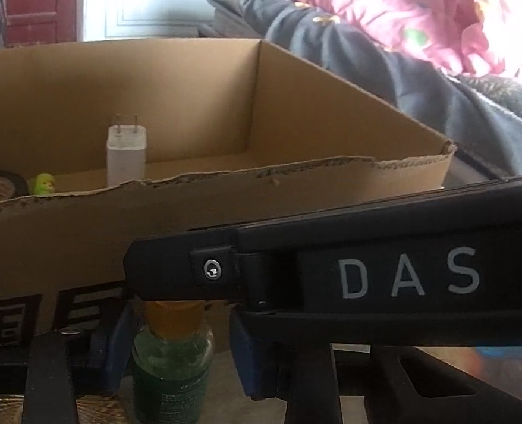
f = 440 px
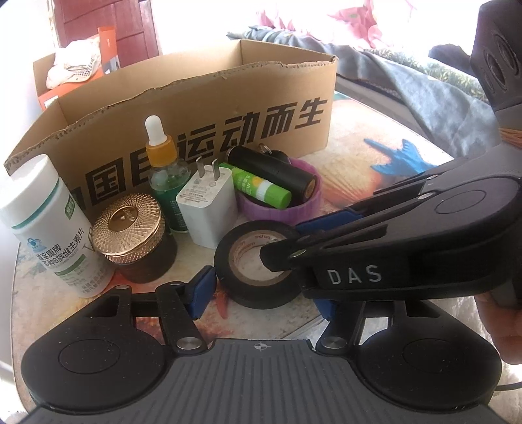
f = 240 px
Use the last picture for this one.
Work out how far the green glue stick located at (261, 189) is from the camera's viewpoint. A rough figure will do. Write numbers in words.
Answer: Seventeen centimetres
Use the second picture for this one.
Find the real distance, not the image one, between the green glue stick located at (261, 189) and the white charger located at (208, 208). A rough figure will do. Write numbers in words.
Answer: Four centimetres
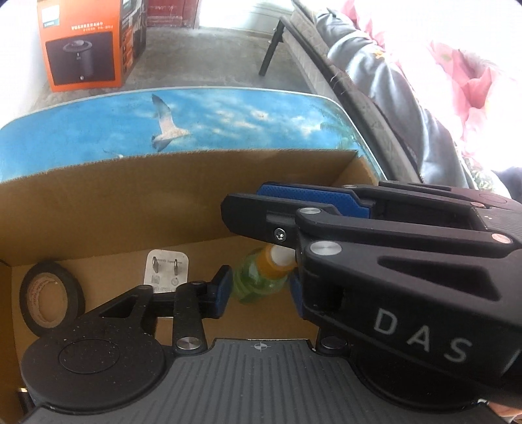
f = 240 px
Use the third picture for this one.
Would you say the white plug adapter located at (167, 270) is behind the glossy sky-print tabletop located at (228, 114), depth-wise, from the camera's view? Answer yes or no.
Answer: No
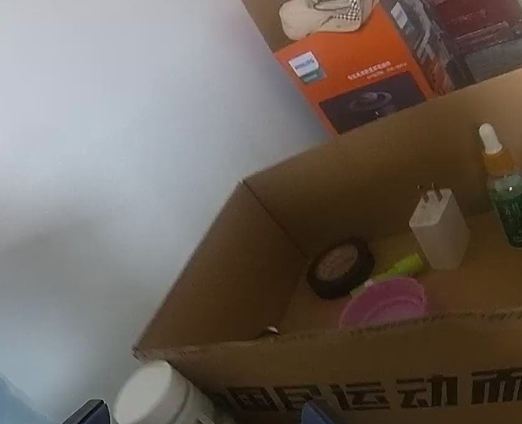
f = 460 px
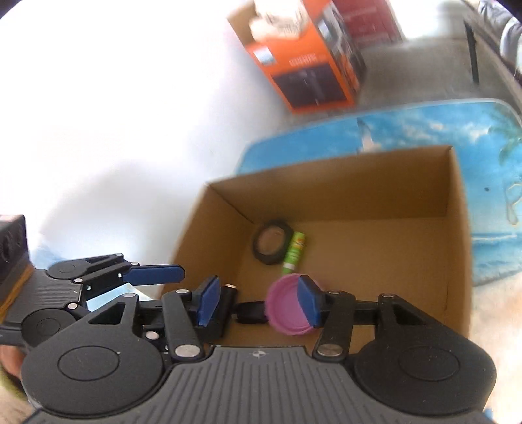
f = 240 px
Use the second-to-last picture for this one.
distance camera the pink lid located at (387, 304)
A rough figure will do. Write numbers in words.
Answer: Thirty-three centimetres
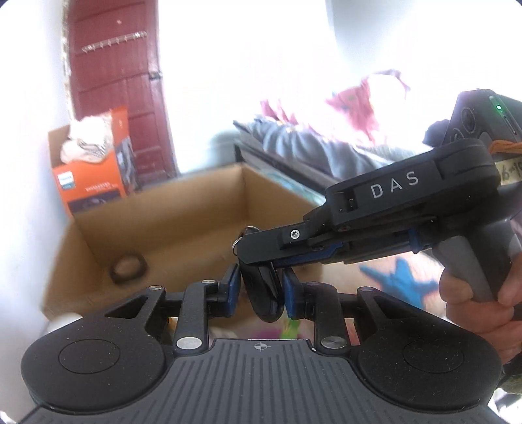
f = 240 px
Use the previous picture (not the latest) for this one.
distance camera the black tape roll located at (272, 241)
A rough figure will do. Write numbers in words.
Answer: Thirty-four centimetres
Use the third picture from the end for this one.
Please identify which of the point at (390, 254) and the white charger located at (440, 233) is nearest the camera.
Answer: The white charger located at (440, 233)
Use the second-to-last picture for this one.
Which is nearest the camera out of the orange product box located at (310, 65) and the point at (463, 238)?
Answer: The point at (463, 238)
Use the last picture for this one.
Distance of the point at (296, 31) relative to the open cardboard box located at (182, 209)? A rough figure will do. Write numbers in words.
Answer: Two hundred twenty-seven centimetres
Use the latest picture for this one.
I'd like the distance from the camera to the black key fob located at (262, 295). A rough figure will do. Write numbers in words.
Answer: Thirteen centimetres
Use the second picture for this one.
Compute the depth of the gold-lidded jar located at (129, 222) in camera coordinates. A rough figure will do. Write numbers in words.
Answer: Fifteen centimetres
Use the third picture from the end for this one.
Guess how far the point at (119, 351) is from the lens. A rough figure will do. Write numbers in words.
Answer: Ninety-four centimetres
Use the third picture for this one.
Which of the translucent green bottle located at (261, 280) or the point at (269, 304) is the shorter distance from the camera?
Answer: The translucent green bottle located at (261, 280)
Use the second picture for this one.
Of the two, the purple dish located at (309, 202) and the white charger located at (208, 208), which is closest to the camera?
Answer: The white charger
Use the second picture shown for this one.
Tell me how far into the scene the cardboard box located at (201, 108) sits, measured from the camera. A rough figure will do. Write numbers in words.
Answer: Seventeen centimetres
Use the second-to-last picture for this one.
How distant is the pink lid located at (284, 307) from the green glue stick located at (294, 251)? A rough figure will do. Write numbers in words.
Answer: Seven centimetres
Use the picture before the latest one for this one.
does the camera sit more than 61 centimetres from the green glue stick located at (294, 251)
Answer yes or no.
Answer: No
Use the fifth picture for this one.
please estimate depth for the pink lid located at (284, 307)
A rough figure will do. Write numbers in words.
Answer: Twenty-eight centimetres
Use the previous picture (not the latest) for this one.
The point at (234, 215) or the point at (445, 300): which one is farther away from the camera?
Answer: The point at (234, 215)
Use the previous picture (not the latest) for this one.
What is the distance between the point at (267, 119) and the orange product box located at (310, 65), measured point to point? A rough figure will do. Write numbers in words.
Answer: Forty-two centimetres
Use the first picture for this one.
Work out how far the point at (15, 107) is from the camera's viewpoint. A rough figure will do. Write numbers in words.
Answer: Twenty-nine centimetres
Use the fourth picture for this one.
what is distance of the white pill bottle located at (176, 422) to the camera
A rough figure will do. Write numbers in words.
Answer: Twenty-five centimetres
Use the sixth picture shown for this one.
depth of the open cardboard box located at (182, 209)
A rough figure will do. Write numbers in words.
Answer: Thirty-nine centimetres
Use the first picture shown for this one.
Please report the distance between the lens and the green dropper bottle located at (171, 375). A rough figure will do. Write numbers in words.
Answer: Fourteen centimetres
